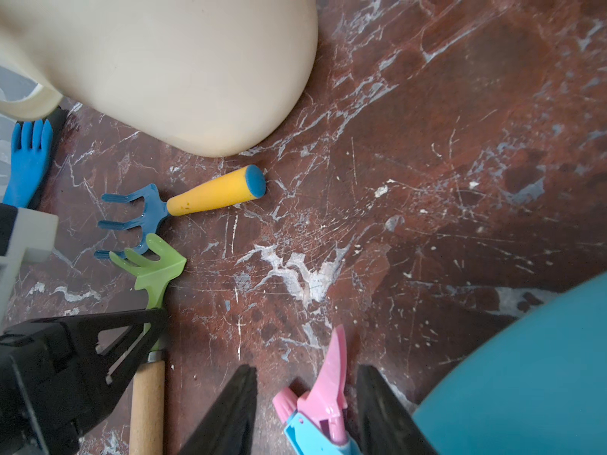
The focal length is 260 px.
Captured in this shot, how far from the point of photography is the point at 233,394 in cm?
7.7

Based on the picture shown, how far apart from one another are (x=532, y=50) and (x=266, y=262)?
21.0 cm

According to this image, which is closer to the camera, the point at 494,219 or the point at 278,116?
the point at 494,219

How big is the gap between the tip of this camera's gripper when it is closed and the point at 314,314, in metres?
0.083

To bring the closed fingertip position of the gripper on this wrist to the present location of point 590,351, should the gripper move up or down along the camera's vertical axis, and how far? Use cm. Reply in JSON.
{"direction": "up", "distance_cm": 1.9}

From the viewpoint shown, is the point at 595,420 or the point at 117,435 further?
the point at 117,435

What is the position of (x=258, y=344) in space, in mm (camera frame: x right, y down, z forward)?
(-34, 82, 192)

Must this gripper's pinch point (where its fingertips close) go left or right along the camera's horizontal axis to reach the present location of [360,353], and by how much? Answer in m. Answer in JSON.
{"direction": "right", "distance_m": 0.035}

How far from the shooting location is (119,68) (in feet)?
0.448

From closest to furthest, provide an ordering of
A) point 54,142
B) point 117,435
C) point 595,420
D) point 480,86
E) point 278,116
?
point 595,420, point 480,86, point 278,116, point 117,435, point 54,142

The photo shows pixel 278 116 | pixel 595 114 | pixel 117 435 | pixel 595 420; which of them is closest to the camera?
pixel 595 420

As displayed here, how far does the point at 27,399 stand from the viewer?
0.439ft

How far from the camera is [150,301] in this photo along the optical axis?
0.802 feet

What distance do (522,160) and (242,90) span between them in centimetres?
17.2

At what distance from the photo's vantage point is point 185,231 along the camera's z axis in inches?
9.92

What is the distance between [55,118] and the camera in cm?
42.5

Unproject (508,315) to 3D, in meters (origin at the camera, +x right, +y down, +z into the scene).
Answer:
(0.106, 0.042, 0.131)

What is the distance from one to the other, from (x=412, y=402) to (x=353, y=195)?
122mm

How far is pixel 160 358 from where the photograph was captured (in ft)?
0.751

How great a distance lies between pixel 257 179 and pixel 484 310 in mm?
168

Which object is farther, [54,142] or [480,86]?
[54,142]

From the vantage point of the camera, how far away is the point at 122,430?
23.9cm

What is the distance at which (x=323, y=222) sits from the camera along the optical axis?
188 mm

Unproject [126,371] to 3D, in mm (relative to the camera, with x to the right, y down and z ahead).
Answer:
(-132, 100, 191)

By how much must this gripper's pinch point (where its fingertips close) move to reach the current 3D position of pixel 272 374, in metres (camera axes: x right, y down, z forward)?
(-0.023, 0.047, 0.088)

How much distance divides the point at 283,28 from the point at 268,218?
12.1cm
